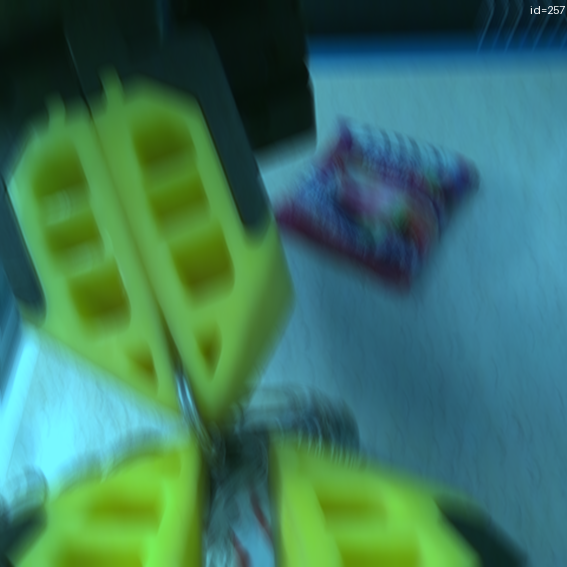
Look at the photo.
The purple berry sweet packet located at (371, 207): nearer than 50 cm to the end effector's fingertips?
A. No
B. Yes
B
